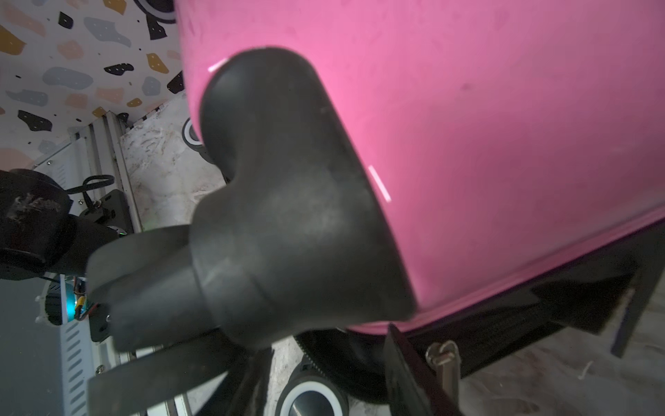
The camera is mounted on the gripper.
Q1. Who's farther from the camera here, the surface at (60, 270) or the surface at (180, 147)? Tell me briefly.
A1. The farther one is the surface at (180, 147).

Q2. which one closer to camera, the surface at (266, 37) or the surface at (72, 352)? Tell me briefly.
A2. The surface at (266, 37) is closest.

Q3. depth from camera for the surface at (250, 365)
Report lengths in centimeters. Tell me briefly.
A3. Close to 7.3 cm.

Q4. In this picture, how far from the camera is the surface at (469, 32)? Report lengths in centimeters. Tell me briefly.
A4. 6.7 cm, roughly.

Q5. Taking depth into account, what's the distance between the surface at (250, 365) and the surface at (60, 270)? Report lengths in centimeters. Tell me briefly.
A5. I get 36.4 cm.

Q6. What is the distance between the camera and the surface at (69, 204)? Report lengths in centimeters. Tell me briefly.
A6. Roughly 27.8 cm from the viewpoint.

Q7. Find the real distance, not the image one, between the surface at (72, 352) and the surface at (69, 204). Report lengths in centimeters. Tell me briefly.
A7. Roughly 16.6 cm in a straight line.

